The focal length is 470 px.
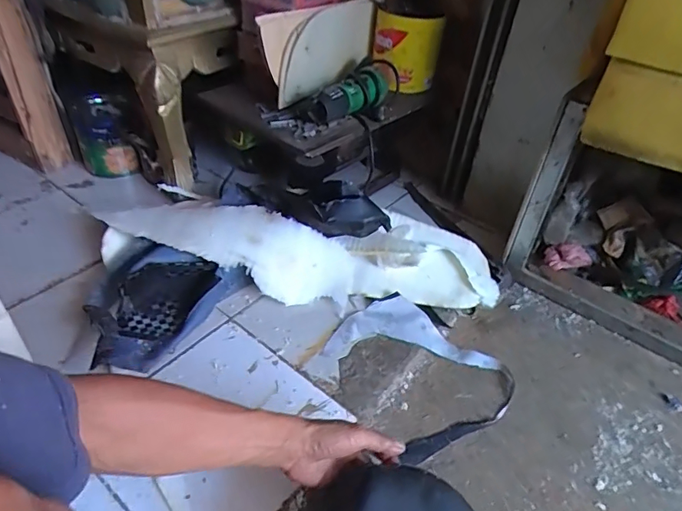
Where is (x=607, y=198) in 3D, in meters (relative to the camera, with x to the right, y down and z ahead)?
(0.535, -0.115, 0.941)

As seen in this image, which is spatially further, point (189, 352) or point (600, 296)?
point (600, 296)

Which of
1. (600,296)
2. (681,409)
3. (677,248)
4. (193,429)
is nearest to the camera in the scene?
(193,429)

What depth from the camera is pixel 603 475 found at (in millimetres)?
680

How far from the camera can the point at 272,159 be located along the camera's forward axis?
3.474 feet

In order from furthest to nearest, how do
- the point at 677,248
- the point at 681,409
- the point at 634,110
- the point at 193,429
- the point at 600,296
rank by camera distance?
the point at 600,296, the point at 677,248, the point at 681,409, the point at 634,110, the point at 193,429

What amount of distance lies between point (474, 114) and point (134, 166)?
0.778 metres

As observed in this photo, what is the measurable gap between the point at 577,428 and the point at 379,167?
79.4cm

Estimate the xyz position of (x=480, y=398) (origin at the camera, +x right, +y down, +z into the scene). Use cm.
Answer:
(22.9, 23.6, 77.0)

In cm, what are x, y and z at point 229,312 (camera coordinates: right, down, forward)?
(-20.0, 10.2, 83.6)

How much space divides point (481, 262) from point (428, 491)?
55.7 cm

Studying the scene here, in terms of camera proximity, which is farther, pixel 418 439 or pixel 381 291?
pixel 381 291

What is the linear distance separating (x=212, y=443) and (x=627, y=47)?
0.725 m

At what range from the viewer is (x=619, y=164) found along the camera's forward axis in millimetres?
896

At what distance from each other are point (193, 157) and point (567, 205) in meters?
0.830

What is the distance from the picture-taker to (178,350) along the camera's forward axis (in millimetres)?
763

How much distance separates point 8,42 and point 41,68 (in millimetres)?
74

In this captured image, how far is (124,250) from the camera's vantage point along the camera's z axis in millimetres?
846

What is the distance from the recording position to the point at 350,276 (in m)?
0.903

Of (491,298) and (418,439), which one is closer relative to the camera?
(418,439)

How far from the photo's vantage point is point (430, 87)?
1143 mm

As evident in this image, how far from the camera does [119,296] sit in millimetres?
762

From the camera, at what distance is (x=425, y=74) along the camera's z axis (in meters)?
1.099
